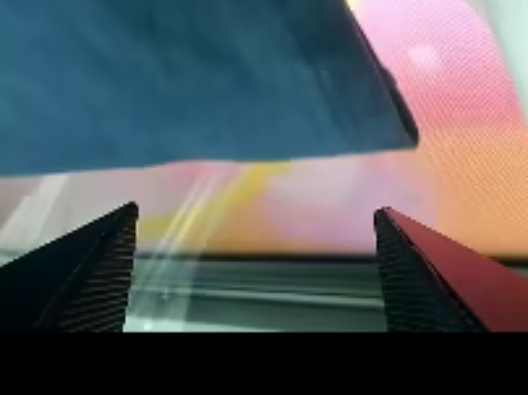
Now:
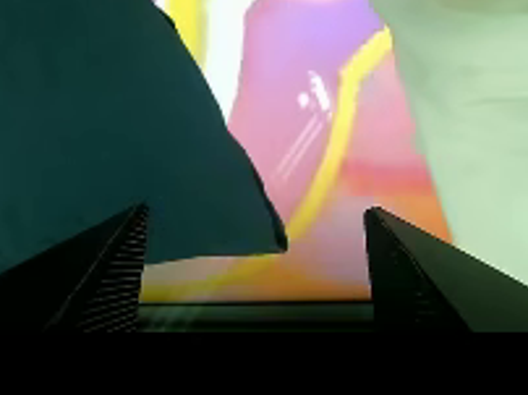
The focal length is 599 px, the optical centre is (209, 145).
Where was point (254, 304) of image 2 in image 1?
[253, 255]
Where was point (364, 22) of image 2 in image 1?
out of view
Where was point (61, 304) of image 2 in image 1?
on the gripper
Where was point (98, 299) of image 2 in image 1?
on the gripper
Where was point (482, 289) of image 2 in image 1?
on the gripper
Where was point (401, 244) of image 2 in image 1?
on the gripper
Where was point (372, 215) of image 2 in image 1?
on the gripper
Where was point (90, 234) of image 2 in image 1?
on the gripper
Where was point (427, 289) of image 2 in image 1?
on the gripper
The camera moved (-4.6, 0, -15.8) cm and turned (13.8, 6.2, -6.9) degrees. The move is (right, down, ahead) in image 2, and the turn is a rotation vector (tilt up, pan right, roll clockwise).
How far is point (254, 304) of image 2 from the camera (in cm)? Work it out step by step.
Same point in image 1: (253, 255)
Lens distortion: small
With the camera's turn undone = (253, 255) rotated by (-13.8, -6.2, 6.9) degrees = (165, 415)
Shift in y = 415 - 304 = 111 px
Pixels from centre = 415 - 145 = 270 px
Depth = (focal length × move down - pixels from centre × move ahead) / shift = (599 × 0 - 270 × (-15.8)) / 111 = (0 - (-4266)) / 111 = 4266 / 111 = 38.4 cm
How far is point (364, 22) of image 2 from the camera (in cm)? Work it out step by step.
Same point in image 1: out of view, so can't triangulate
Depth by eye ≈ 28.0 cm
